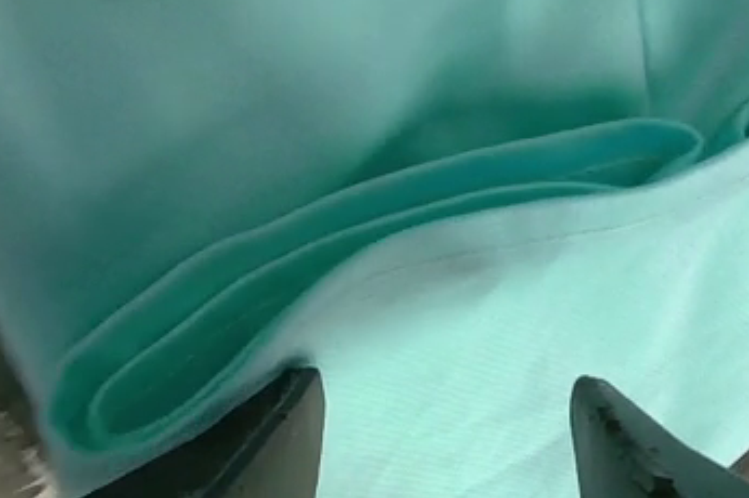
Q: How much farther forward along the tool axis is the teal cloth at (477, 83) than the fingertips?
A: about 1.4 inches
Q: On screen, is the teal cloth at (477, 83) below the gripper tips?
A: no
